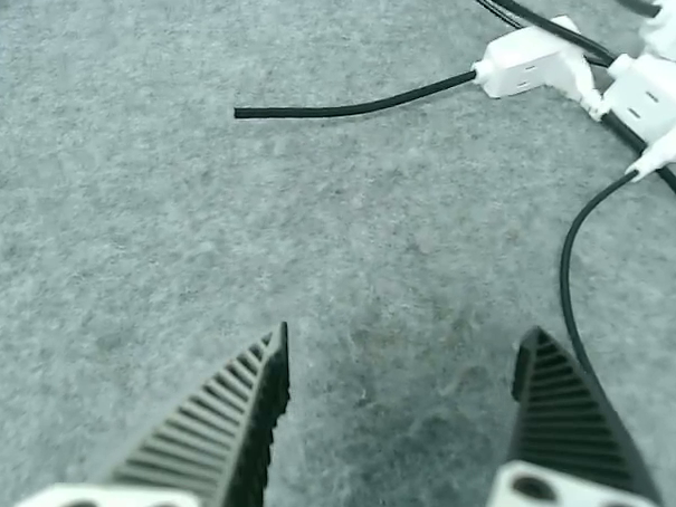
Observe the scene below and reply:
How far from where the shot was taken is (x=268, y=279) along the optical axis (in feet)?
0.585

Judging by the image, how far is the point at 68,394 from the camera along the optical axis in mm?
160

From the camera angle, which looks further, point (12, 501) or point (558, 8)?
point (558, 8)

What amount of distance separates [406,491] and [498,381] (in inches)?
1.86

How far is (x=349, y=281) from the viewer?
18.0 cm

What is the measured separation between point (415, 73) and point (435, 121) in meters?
0.024

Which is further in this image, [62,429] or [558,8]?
[558,8]

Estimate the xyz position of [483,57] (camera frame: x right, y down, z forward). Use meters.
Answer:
(0.061, -0.083, 0.214)

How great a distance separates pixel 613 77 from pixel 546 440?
0.573ft

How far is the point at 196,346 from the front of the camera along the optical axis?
169 millimetres

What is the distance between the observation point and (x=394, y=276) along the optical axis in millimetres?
181

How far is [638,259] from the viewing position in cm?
19.2

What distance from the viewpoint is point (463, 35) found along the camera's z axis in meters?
0.217

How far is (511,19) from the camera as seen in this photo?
222 millimetres

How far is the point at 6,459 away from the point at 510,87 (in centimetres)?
22.2

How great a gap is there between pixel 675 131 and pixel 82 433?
0.773 ft

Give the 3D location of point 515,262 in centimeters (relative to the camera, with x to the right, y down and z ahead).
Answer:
(6.5, 0.3, 18.7)

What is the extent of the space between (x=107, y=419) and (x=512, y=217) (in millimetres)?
156

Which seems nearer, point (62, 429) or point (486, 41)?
point (62, 429)

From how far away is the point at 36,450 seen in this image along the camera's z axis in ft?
0.507

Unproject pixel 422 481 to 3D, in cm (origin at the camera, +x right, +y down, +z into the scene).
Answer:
(2.6, 7.1, 16.0)
